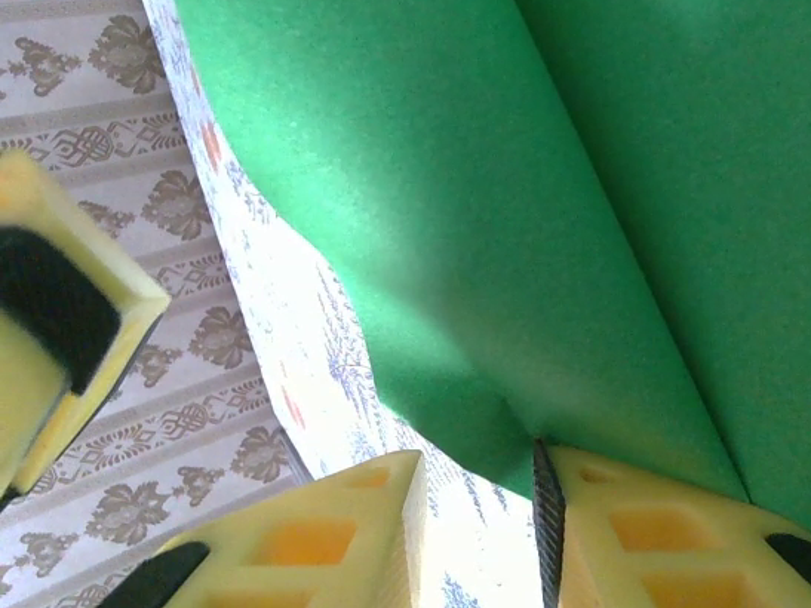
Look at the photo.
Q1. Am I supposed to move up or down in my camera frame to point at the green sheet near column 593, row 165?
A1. up

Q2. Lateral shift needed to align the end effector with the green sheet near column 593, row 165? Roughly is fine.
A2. right by 13 millimetres

